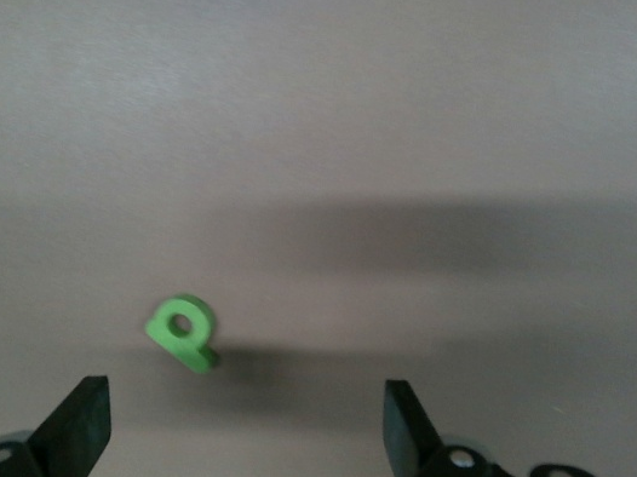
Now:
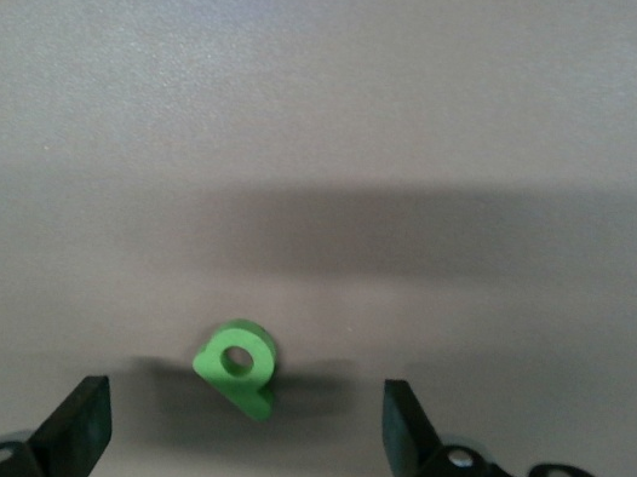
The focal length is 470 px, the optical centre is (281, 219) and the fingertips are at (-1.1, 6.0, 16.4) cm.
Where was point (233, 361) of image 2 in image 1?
[177, 325]
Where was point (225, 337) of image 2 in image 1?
[170, 306]
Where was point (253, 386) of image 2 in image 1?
[193, 345]
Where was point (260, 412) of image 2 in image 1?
[200, 366]
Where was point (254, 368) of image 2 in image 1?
[194, 331]
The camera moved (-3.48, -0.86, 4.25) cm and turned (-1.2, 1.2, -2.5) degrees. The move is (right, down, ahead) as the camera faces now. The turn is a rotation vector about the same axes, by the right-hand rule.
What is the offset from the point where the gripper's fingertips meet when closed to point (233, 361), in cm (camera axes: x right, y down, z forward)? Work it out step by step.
In image 1: (177, 325)
Lens distortion: small
Corrected for the turn = (177, 325) rotated by (1.2, -1.2, 2.5) degrees = (163, 310)
Shift in x = 163 - 233 = -70 px
Pixels from centre = 163 - 281 = -118 px
Depth = (focal length * move right - pixels from centre * move ahead) / shift = (470 * (-3.48) - (-118) * 4.25) / (-70) = (-1635.6 - (-501.5)) / (-70) = -1134.1 / (-70) = 16.2 cm
Right of the camera = (x - centre x) * depth / focal length = (233 - 281) * 16.2 / 470 = -1.7 cm
Down from the camera = (y - centre y) * depth / focal length = (361 - 219) * 16.2 / 470 = 4.9 cm
Offset = (right, down, depth) - fingertips = (-1.7, 4.9, 16.2) - (-1.1, 6.0, 16.4) = (-0.6, -1.1, -0.2) cm
Between the fingers? maybe
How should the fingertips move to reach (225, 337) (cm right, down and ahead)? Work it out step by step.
In image 1: (170, 306)
Lens distortion: small
Corrected for the turn = (170, 306) rotated by (1.2, -1.2, 2.5) degrees = (156, 291)
Shift in x = 156 - 225 = -69 px
Pixels from centre = 156 - 281 = -125 px
Depth = (focal length * move right - pixels from centre * move ahead) / shift = (470 * (-3.48) - (-125) * 4.25) / (-69) = (-1635.6 - (-531.25)) / (-69) = -1104.35 / (-69) = 16.0 cm
Right of the camera = (x - centre x) * depth / focal length = (225 - 281) * 16.0 / 470 = -1.9 cm
Down from the camera = (y - centre y) * depth / focal length = (337 - 219) * 16.0 / 470 = 4.0 cm
Offset = (right, down, depth) - fingertips = (-1.9, 4.0, 16.0) - (-1.1, 6.0, 16.4) = (-0.8, -2.0, -0.4) cm
Between the fingers? no
